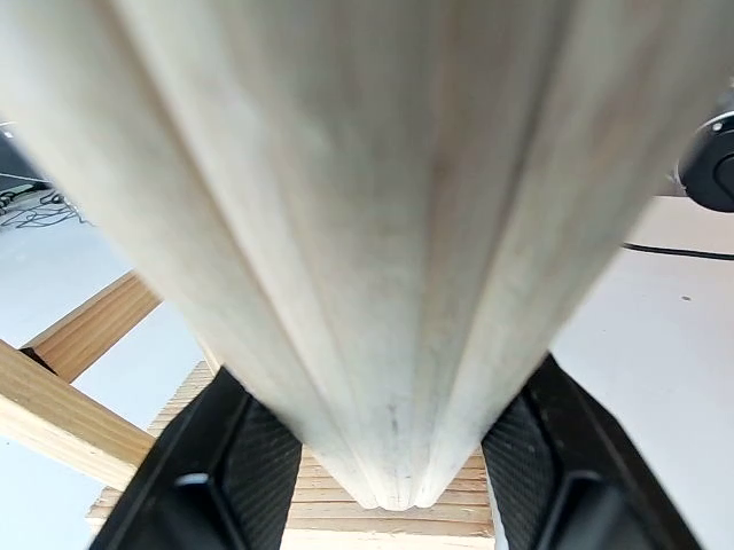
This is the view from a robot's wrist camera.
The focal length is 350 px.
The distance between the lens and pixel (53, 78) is 0.032 meters.
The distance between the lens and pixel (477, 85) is 0.033 meters.
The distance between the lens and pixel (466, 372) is 0.058 meters.
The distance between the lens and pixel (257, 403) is 0.062 meters.
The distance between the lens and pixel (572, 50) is 0.032 meters.
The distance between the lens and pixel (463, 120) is 0.035 meters.
